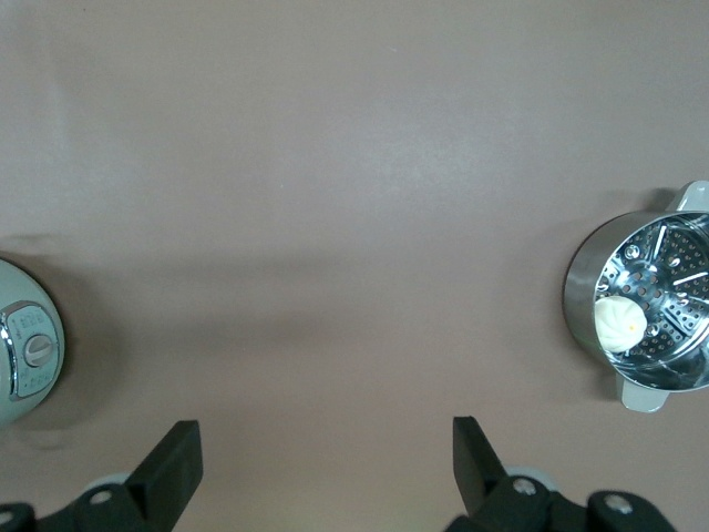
### What is the depth value of the spot at pixel (151, 118)? Roughly is fine. Write numbers in words.
fifty-seven centimetres

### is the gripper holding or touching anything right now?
No, the jaws are open and empty.

### If I drew a straight line from the steel steamer pot near (582, 290) to the pale dial appliance near (28, 344), how long would it be? Roughly is fine. Write numbers in words.
seventy-one centimetres

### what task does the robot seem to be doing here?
It's not certain, but it may be moving a white item into or out of a metal steamer basket.

### please estimate depth for the pale dial appliance near (28, 344)
Roughly is fine. Write numbers in words.
fifty-two centimetres

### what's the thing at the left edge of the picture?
a pale green appliance with a dial

